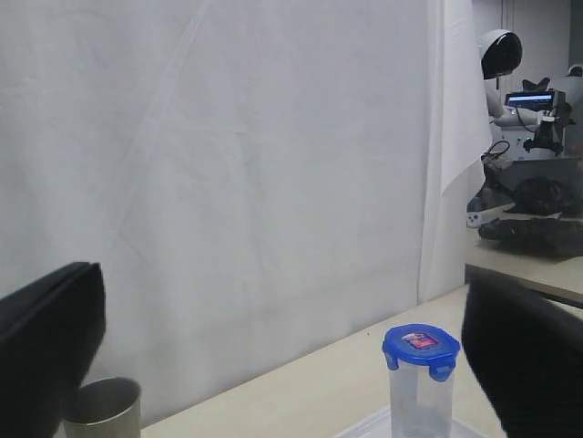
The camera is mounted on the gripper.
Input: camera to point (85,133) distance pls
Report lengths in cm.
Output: Approx. 61.2 cm.
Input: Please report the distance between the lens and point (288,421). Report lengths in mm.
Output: Approx. 687 mm.
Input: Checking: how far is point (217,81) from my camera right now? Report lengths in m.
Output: Approx. 0.710 m.
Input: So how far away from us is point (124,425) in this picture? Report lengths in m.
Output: Approx. 0.505 m.
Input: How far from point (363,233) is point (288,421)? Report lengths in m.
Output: Approx. 0.398 m.
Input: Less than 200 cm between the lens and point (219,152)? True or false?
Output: True.
